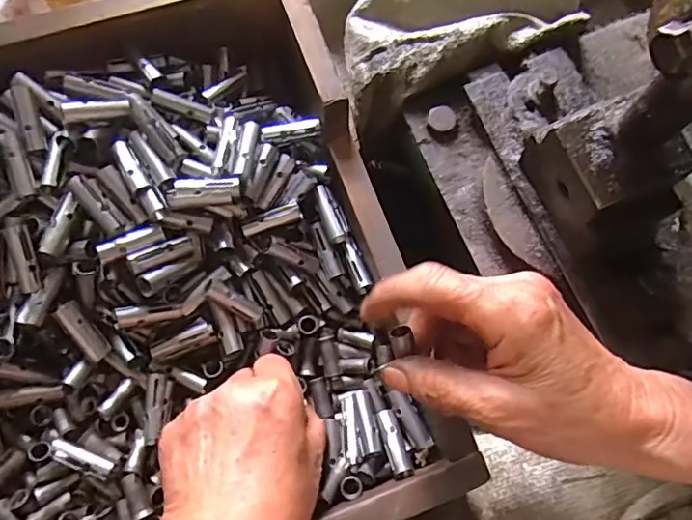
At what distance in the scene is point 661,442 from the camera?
0.750ft

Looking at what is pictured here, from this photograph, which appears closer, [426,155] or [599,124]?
[599,124]

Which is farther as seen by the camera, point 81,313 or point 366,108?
point 366,108

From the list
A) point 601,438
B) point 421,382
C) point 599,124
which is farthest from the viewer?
point 599,124

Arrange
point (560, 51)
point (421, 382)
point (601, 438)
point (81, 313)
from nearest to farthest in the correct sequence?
point (601, 438) → point (421, 382) → point (81, 313) → point (560, 51)

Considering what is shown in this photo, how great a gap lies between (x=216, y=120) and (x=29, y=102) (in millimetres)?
105

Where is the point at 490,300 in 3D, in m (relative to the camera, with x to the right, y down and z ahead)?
(0.061, 0.017, 0.231)

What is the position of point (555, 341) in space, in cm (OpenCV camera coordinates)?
(8.7, 3.4, 22.7)

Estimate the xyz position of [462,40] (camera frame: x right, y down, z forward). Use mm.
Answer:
(78, -146, 362)

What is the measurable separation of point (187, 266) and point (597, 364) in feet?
0.744

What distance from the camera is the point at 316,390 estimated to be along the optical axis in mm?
346

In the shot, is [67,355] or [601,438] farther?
[67,355]

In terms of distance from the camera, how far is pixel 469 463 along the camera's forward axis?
0.294m

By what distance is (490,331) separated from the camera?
0.754 feet

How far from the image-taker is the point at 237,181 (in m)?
0.319

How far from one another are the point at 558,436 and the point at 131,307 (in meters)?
0.234

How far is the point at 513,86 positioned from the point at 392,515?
27.1 centimetres

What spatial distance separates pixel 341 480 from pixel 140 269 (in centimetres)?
16.5

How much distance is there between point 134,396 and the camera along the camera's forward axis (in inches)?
12.84

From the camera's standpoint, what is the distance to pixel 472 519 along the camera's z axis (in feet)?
1.109

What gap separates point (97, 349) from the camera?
31.6 cm

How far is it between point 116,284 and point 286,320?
0.334 feet

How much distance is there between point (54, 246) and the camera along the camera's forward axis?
0.301 m
